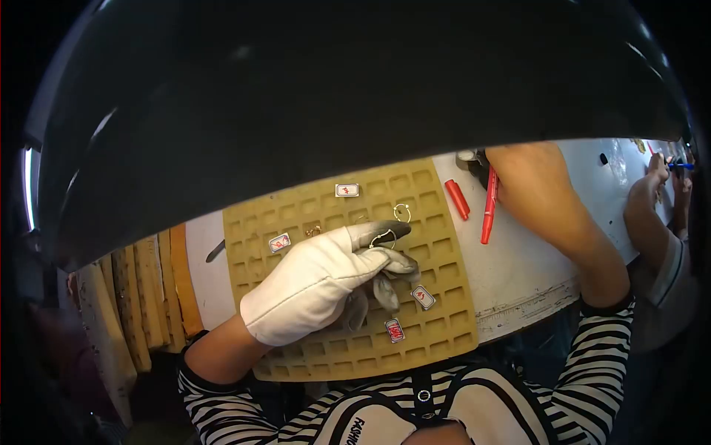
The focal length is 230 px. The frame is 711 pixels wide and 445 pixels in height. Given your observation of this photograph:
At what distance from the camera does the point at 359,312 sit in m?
0.168

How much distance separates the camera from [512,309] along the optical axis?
0.201m

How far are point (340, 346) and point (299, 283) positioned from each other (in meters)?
0.109

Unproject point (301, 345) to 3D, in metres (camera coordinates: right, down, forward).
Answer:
(-0.062, 0.130, 0.213)

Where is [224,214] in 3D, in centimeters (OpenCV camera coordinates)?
(-16.9, -1.2, 25.1)

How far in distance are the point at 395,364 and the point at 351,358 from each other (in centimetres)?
4.6

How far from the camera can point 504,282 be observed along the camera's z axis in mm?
209

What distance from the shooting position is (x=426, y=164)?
234 mm

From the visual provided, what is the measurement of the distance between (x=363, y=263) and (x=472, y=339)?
5.84 inches

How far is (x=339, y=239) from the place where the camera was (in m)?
0.162

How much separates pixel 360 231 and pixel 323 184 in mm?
100

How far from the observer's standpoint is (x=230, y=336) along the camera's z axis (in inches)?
6.02

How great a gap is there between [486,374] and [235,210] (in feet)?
1.152

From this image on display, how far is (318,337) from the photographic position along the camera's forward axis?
21.3 centimetres

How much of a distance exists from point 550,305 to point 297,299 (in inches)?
11.17

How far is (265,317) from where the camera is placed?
0.450ft

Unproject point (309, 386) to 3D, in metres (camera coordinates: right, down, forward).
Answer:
(-0.118, 0.387, 0.430)

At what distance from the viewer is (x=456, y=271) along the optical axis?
0.208m
